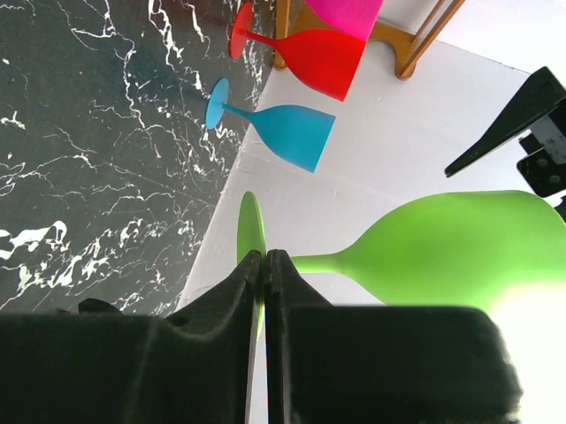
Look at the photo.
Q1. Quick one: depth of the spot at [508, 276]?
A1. About 171 mm from the camera.

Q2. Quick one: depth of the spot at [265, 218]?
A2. About 777 mm from the camera.

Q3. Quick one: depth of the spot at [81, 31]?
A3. About 206 mm from the camera.

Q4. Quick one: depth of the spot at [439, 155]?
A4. About 792 mm from the camera.

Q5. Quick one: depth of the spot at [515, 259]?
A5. About 172 mm from the camera.

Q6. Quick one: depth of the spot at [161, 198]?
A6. About 428 mm from the camera.

